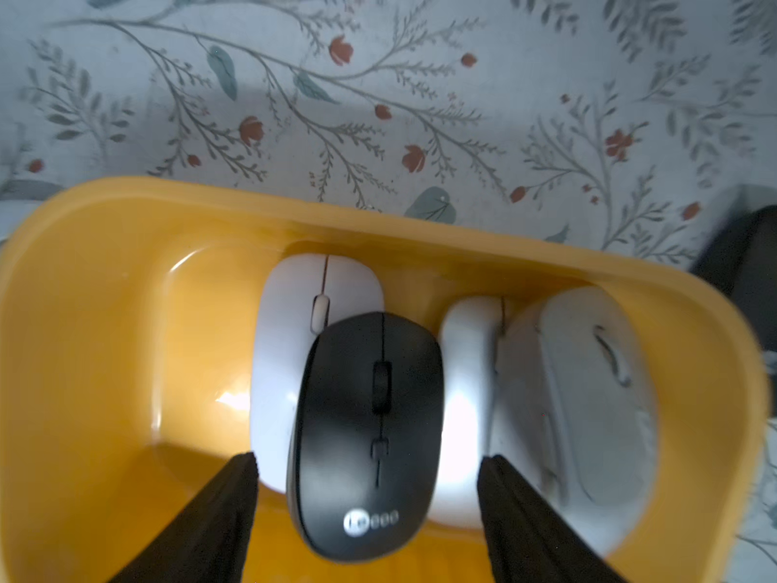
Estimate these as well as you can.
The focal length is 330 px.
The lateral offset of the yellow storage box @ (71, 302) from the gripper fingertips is 108 millimetres to the left.
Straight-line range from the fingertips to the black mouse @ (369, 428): 19 millimetres.
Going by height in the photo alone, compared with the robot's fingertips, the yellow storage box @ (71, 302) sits higher.
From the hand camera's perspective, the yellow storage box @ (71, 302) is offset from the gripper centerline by 31 millimetres up.
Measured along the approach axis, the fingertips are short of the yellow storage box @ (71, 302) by 38 millimetres.
